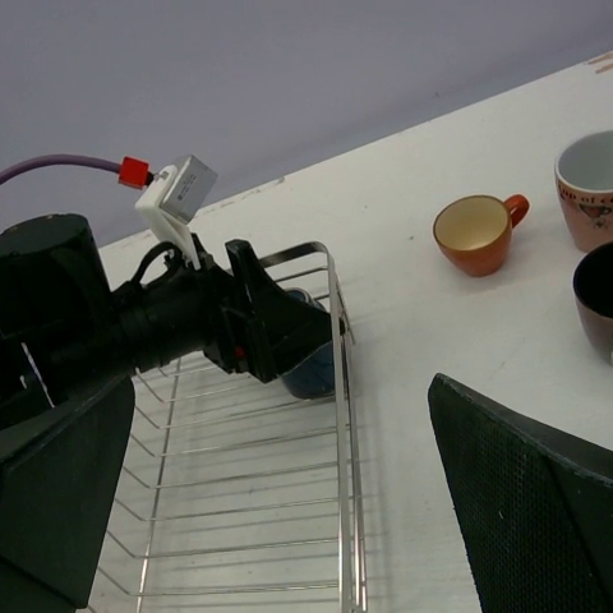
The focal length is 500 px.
### In the picture, is moving to the pink mug from the centre a move away from or towards the right edge?
Towards.

### To bring the pink mug and the gripper together by moving only the gripper, which way should it go in the camera view: right or left?
Right.

